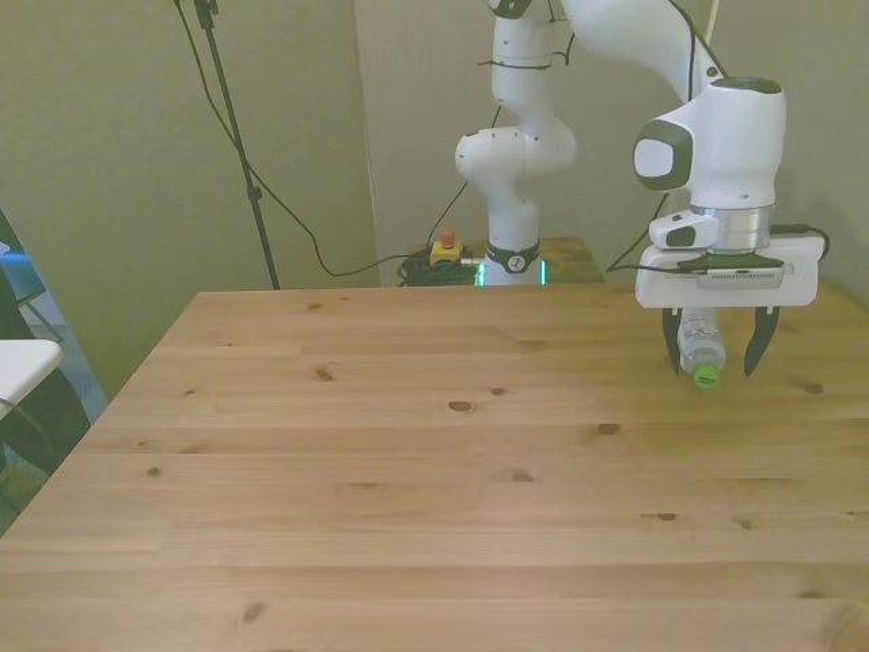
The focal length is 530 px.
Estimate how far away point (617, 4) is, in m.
0.674
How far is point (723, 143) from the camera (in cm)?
56.0
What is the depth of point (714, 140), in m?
0.566
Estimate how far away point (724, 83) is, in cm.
55.6
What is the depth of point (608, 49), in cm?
72.1
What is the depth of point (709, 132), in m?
0.571
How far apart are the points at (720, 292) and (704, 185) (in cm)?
13.0
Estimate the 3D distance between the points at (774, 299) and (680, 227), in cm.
14.5
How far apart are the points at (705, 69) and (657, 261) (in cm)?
27.8
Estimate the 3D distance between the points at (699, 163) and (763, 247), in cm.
12.3
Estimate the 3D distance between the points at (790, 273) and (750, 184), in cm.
12.6
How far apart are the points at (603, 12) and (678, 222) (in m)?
0.296
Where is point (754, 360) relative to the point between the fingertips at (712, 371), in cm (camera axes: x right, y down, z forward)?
3.7, -1.6, -2.9
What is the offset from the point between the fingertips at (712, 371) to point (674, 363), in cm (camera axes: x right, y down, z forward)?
-5.2, -1.1, -0.4
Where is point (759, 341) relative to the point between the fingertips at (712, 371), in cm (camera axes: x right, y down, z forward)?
3.8, -4.0, -3.9
